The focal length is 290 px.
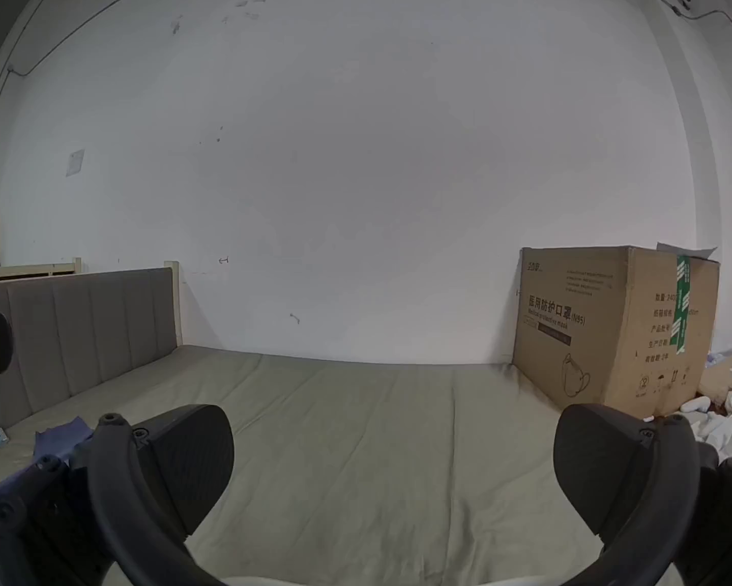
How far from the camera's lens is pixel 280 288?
114.9cm

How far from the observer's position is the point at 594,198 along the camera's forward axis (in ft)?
3.326

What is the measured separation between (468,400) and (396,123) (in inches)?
41.79

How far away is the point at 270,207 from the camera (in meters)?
1.108

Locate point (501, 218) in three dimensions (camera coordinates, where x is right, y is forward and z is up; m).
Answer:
(0.551, 1.063, 0.300)

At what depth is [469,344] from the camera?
113.9 cm

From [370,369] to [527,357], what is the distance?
0.610m

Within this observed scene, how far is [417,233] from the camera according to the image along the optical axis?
1.092 m

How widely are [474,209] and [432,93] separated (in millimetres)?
540

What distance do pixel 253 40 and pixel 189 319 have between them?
1.392 m

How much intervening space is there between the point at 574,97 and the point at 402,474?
1676mm

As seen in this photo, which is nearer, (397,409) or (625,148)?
(397,409)

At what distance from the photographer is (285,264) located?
1135 mm

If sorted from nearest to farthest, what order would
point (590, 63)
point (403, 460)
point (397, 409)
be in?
1. point (403, 460)
2. point (397, 409)
3. point (590, 63)

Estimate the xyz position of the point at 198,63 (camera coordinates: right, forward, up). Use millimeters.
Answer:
(-915, 1021, 1159)

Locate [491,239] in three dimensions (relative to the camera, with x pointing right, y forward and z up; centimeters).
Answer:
(50.6, 107.9, 21.1)

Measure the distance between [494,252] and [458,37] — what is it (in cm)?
104.7

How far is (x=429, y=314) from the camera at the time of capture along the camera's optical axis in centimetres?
113.1

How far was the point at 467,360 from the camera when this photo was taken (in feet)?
3.765

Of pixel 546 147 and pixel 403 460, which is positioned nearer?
pixel 403 460

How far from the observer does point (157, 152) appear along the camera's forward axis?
1.095 meters

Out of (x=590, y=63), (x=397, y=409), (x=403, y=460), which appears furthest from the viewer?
(x=590, y=63)
